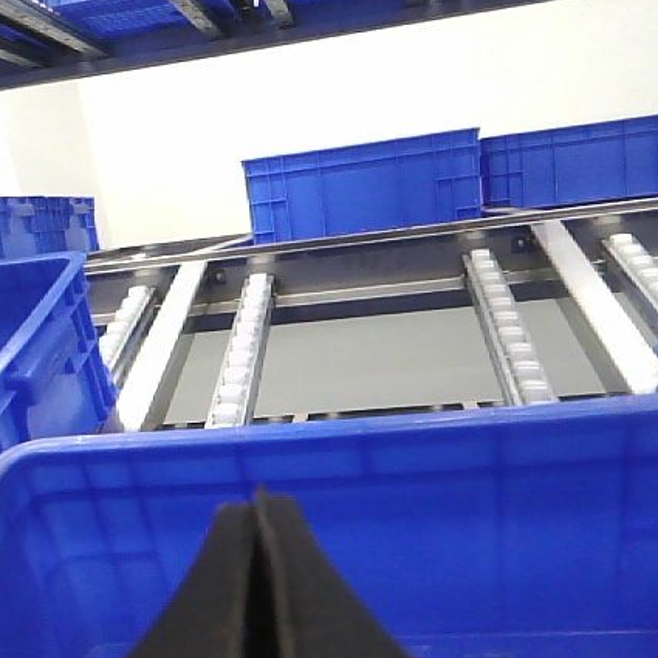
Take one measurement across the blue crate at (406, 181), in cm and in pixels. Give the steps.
Physical size ≈ 42.1 cm
Edges: (252, 204), (479, 172)
Size in pixels = √((479 − 252)² + (204 − 172)²) = 229 px
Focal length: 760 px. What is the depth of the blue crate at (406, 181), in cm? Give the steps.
Distance = focal length × physical size ÷ size in pixels = 760 × 42.1 ÷ 229 = 139.7 cm
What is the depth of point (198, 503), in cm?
44.9
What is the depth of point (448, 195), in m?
1.412
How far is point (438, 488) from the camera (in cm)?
42.4
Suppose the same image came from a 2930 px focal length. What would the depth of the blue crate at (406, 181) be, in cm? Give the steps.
Distance = focal length × physical size ÷ size in pixels = 2930 × 42.1 ÷ 229 = 538.7 cm
